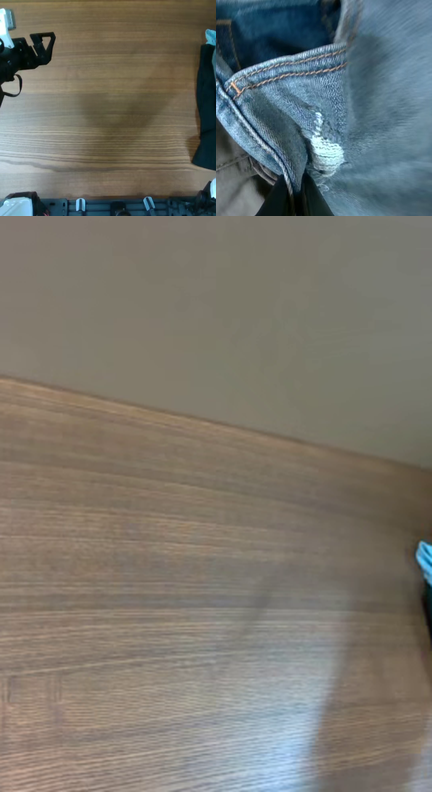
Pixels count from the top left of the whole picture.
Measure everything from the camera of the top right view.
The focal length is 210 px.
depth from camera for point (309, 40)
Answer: approximately 14.1 cm
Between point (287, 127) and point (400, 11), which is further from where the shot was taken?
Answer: point (400, 11)
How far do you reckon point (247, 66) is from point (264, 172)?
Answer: approximately 6.6 cm
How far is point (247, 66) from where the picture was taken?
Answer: approximately 12.4 cm
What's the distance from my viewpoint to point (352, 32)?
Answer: approximately 14.7 cm
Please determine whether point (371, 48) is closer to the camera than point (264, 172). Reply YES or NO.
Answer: NO
